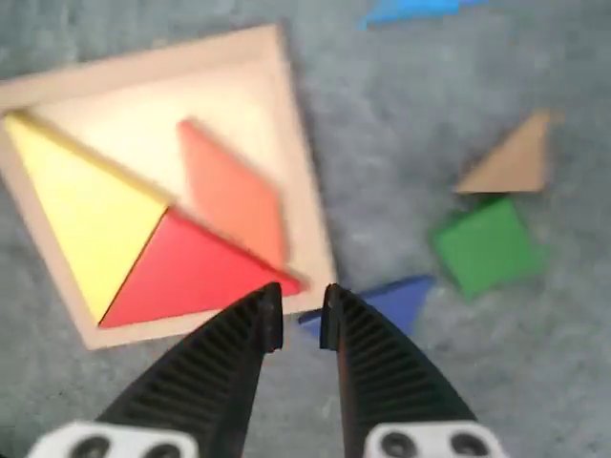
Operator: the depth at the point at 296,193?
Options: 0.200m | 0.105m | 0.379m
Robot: 0.200m
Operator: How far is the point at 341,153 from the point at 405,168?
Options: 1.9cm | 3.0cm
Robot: 3.0cm
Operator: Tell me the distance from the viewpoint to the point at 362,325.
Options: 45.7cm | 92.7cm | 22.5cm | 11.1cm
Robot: 11.1cm
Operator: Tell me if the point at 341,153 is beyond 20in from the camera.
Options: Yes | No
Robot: No
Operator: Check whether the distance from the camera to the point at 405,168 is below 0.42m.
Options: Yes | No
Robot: Yes
